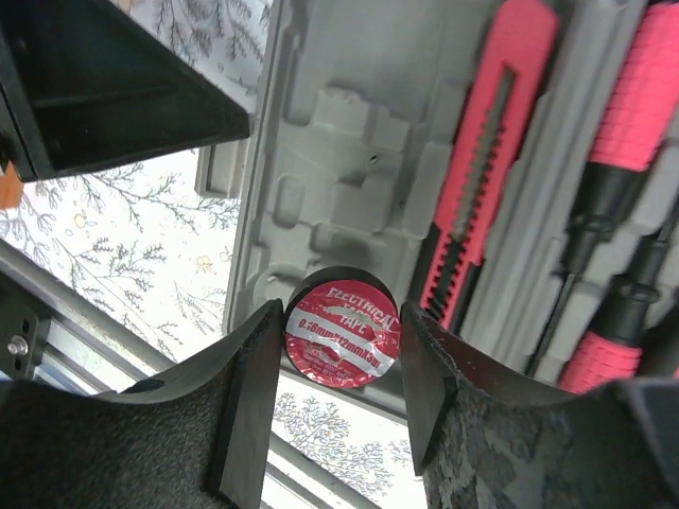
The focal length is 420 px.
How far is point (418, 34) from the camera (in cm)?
17.5
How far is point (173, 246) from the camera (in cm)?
24.6
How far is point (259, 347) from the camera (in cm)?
10.3
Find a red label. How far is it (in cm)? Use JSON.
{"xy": [343, 329], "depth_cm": 14.0}
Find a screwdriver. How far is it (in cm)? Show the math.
Location: (644, 95)
Edges: (582, 181), (633, 201)
Span in pixels = sqrt((633 - 582)^2 + (201 - 181)^2) = 55 px
True span: about 1.9 cm
Distance = focal length * true span / span in pixels = 420 * 1.9 / 55 = 14.5 cm
